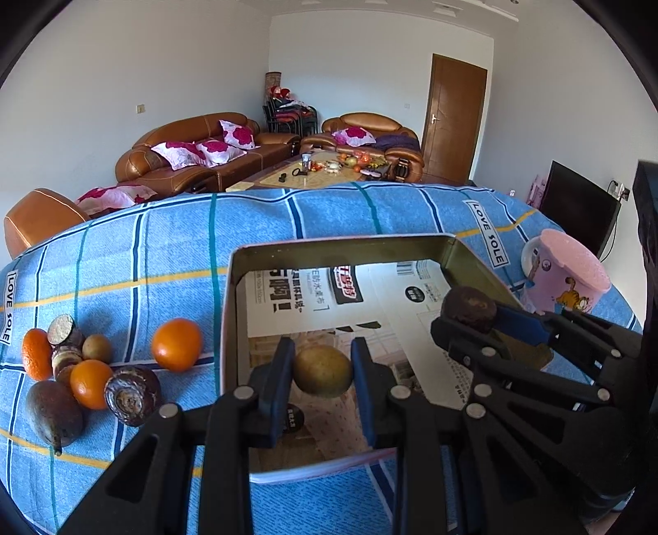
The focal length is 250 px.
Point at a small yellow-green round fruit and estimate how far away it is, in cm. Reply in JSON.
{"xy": [323, 371], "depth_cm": 10.1}
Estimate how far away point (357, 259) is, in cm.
21.1
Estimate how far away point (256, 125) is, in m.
2.937
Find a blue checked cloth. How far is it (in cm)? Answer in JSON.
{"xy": [165, 247], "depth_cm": 19.6}
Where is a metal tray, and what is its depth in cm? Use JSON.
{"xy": [341, 243], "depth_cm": 19.5}
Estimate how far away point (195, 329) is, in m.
0.154
